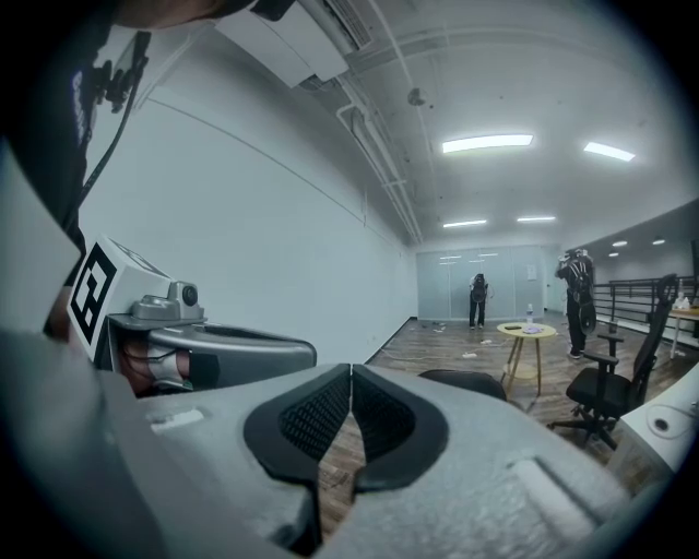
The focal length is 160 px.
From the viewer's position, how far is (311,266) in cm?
136.1

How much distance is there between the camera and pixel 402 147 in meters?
2.315

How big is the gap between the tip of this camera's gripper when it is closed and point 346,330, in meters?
1.757

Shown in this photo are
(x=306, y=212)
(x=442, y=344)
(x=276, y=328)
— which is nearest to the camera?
(x=276, y=328)

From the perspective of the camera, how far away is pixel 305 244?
4.277 feet

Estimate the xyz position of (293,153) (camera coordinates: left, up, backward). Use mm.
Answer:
(495, 1089, -1139)

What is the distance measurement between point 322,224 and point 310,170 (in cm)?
52.5

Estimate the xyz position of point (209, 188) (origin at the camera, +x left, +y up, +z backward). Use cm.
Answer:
(77.0, 50.6, -64.8)

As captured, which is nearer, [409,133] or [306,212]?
[306,212]

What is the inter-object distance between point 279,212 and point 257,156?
1.408 ft

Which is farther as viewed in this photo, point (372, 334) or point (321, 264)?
point (372, 334)

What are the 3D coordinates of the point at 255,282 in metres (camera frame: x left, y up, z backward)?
(0.590, -0.003, -0.917)

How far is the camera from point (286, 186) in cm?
111.7

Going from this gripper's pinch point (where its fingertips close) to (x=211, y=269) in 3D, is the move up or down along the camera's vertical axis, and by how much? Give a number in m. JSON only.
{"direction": "up", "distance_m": 0.118}

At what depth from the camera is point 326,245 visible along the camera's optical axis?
60.51 inches

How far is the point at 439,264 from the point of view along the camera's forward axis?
16.125 ft

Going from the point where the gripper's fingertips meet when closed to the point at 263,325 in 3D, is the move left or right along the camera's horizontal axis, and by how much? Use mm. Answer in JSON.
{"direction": "left", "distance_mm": 549}

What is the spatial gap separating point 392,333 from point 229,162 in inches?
139.19

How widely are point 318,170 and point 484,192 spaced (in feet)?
14.549

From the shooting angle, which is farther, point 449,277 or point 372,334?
point 449,277

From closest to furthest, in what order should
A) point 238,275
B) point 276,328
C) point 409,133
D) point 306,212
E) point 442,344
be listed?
1. point 238,275
2. point 276,328
3. point 306,212
4. point 409,133
5. point 442,344

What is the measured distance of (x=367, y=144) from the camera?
1.450 metres

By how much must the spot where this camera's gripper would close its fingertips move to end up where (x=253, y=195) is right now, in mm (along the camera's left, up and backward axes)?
(619, 604, -784)

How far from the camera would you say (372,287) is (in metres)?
2.466

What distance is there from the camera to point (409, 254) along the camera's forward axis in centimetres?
503.1

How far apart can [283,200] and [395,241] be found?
3.055 metres

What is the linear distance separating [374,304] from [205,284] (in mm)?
2145
